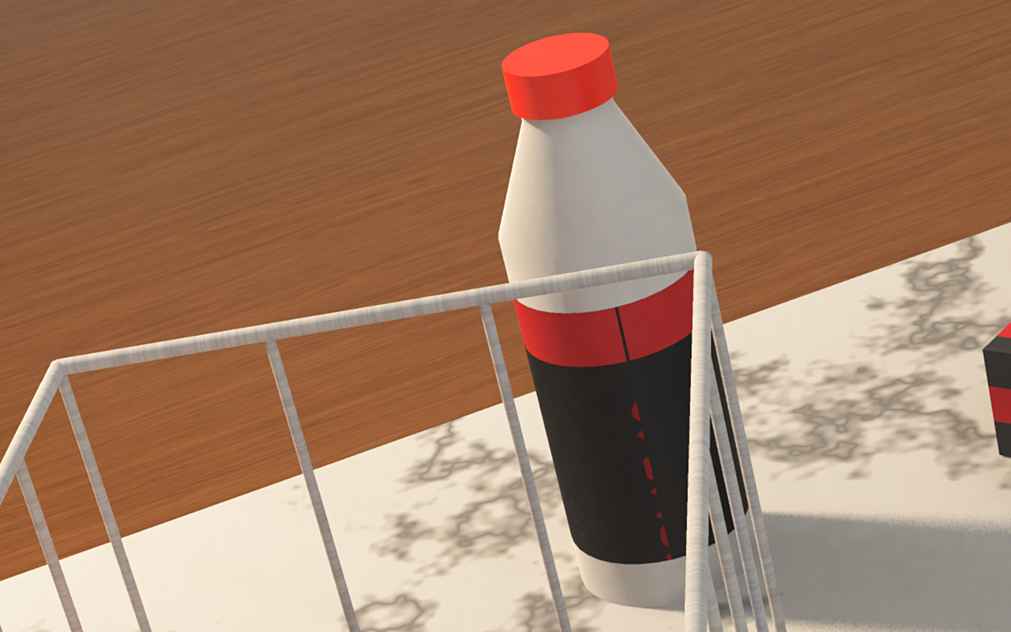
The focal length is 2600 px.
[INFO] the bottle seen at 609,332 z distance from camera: 72.0 cm
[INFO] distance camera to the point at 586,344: 72.3 cm
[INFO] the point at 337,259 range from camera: 272.5 cm
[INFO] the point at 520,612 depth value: 77.3 cm
